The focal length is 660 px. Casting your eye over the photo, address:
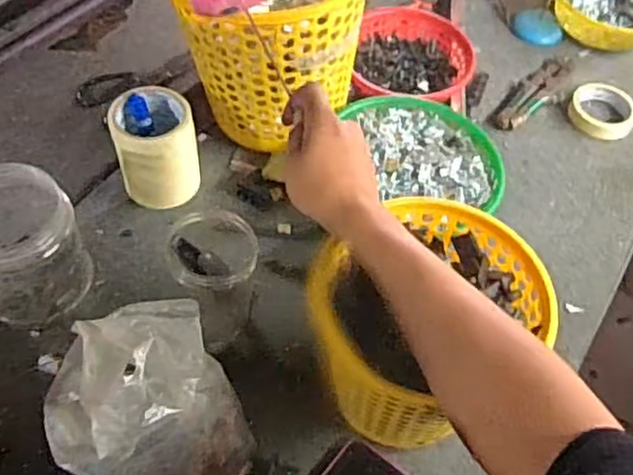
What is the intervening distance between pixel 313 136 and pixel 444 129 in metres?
0.33

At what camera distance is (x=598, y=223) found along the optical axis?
872 millimetres

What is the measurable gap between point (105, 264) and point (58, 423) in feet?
0.77

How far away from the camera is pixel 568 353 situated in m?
0.77

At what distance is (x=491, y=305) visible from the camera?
0.47m

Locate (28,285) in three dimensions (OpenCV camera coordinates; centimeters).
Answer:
(-28.3, 4.8, 64.9)

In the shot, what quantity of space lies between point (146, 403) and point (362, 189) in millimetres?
242

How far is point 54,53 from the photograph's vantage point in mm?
1029

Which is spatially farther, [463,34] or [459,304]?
[463,34]

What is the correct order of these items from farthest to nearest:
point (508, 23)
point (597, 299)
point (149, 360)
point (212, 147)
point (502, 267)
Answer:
1. point (508, 23)
2. point (212, 147)
3. point (597, 299)
4. point (502, 267)
5. point (149, 360)

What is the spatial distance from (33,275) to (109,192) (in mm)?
220

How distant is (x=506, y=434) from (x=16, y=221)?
559 mm

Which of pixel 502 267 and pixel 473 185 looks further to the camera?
pixel 473 185

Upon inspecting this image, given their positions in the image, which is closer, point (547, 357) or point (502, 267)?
point (547, 357)

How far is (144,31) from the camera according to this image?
3.355 feet

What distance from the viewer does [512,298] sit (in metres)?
0.61

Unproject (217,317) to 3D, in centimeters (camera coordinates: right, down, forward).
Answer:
(-10.4, 8.6, 69.5)

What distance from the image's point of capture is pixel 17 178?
0.65 metres

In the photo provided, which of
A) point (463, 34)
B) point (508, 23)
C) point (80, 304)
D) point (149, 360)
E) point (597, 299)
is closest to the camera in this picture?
point (149, 360)

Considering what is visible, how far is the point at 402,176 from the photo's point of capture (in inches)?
30.93

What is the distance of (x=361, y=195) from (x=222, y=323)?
24.4 centimetres

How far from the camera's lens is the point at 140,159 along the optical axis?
0.78 m

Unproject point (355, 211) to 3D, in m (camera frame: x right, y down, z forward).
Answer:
(0.031, -0.020, 0.532)
